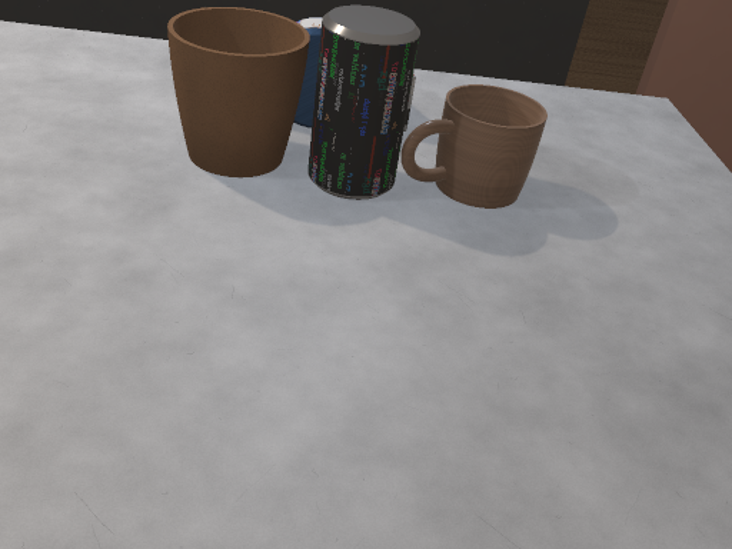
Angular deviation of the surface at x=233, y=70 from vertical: 3°
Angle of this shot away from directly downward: 54°
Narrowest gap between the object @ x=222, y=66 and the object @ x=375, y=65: 1.0 centimetres
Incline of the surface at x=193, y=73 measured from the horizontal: 85°
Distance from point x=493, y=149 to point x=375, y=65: 10.6 centimetres
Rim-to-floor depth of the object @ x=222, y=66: 9.1 centimetres
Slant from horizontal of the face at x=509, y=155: 88°
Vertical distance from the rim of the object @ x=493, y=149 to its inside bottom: 6.5 centimetres
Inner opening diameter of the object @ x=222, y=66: 9.0 centimetres
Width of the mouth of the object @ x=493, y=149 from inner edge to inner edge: 7.0 centimetres
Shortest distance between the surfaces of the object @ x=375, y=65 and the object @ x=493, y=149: 0.4 centimetres
